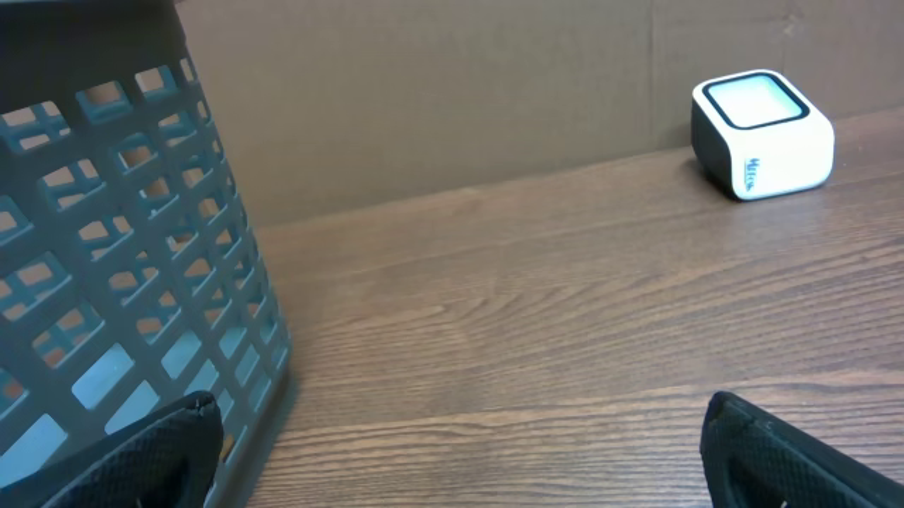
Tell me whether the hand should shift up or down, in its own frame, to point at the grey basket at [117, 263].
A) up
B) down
B)
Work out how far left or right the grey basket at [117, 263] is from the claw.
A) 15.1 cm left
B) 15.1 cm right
A)
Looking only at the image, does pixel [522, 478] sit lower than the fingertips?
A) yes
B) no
A)
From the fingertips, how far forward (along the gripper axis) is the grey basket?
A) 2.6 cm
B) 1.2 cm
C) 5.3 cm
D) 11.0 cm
D)
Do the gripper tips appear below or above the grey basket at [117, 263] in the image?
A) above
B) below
B)
